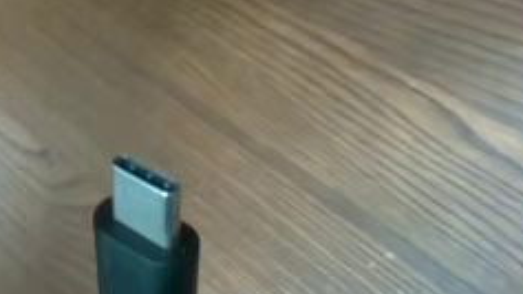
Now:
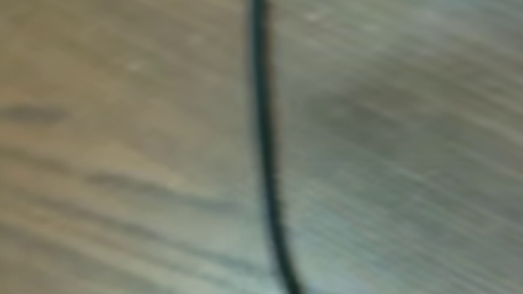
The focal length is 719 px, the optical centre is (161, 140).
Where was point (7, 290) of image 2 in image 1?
out of view
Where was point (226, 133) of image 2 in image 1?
out of view
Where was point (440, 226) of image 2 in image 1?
out of view
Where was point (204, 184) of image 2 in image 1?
out of view
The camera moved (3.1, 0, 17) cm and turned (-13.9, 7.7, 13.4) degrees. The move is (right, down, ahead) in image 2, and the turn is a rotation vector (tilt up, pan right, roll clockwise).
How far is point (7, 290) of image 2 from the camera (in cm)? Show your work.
Match in image 1: out of view, so can't triangulate
Estimated depth ≈ 29.9 cm
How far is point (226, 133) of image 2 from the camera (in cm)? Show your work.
Match in image 1: out of view, so can't triangulate
Estimated depth ≈ 23.6 cm
